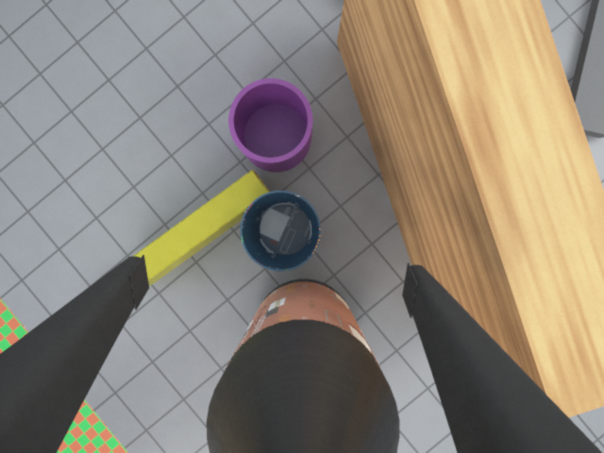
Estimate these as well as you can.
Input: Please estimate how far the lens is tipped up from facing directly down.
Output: Approx. 1°
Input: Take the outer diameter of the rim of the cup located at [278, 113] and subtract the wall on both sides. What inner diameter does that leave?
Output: Approx. 4 cm
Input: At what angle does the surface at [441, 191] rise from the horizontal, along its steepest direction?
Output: Approx. 90°
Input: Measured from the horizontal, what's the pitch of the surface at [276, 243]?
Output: Approx. 0°
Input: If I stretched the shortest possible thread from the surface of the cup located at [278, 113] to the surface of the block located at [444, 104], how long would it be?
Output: Approx. 4 cm
